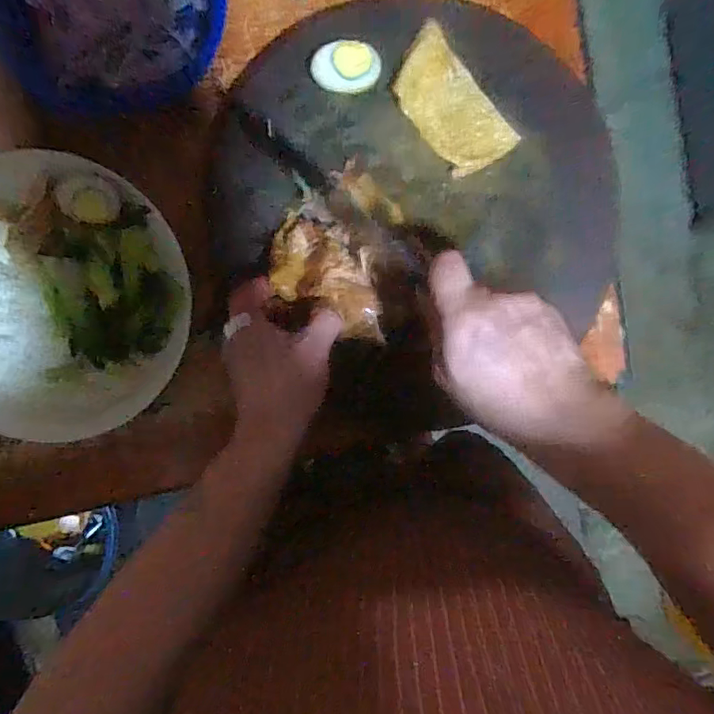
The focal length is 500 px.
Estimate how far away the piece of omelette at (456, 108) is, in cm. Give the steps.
Endpoints: (416, 35), (503, 156)
Physical size ≈ 12.7 cm
Size in the image = sqrt((503 - 416)^2 + (156 - 35)^2) = 149 px
Depth = focal length * physical size / size in the image = 500 * 12.7 / 149 = 42.6 cm
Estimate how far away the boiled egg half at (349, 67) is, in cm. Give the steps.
Endpoints: (309, 67), (381, 67)
Physical size ≈ 6.0 cm
Size in the image = 381 - 309 = 72 px
Depth = focal length * physical size / size in the image = 500 * 6.0 / 72 = 41.7 cm
